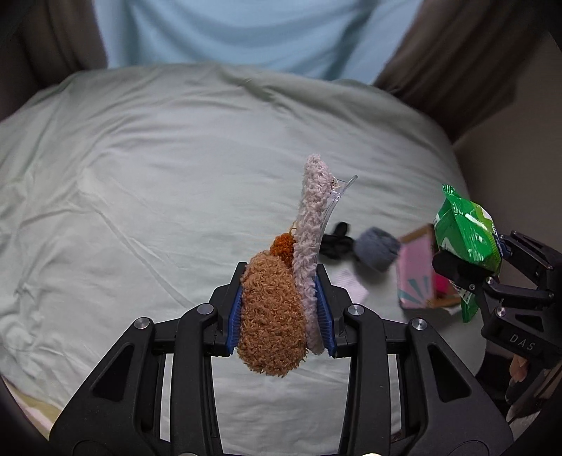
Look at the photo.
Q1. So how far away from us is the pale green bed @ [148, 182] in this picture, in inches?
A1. 14.2 in.

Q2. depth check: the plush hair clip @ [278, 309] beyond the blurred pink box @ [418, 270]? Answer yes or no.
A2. No.

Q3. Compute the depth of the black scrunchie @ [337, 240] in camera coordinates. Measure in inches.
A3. 15.2 in.

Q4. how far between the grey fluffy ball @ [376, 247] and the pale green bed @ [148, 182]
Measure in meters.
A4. 0.448 m.

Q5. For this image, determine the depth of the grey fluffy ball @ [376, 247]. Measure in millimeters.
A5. 361 mm.

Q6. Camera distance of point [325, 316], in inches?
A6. 2.9 in.

